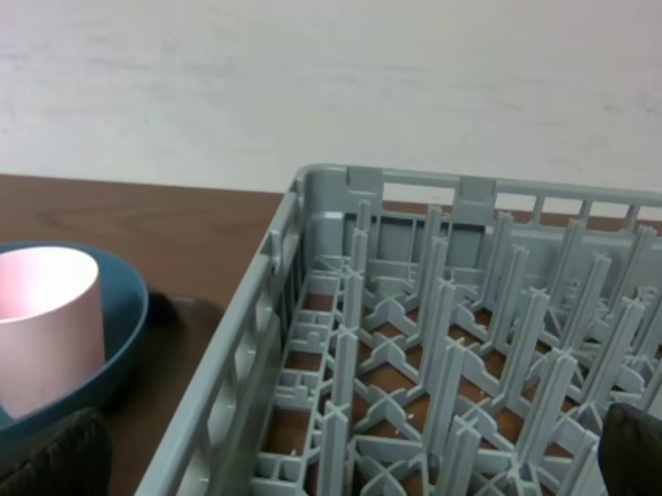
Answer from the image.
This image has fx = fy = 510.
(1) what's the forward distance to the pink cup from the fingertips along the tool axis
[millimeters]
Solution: 186
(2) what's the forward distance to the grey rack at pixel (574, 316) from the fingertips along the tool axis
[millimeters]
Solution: 244
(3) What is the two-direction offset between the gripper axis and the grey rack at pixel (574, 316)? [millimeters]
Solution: 165 right, then 113 down
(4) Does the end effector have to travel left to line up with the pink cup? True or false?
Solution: True.
